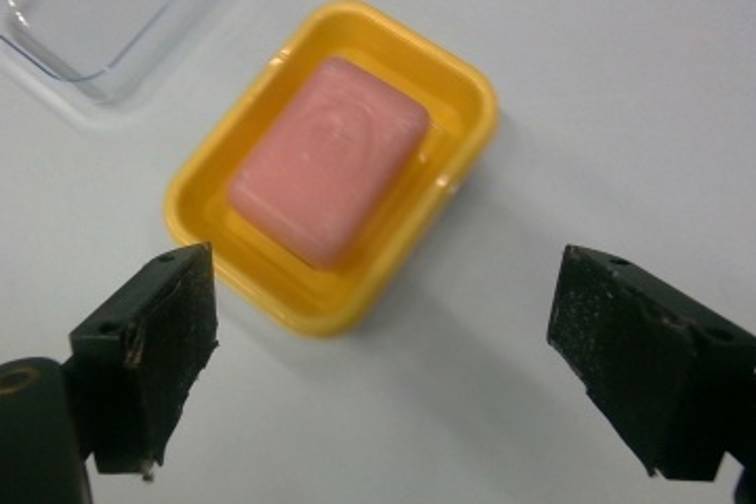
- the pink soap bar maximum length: 3 inches
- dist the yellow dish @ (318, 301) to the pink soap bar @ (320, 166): 2 inches
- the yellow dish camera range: 7 inches
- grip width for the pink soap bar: 2 inches
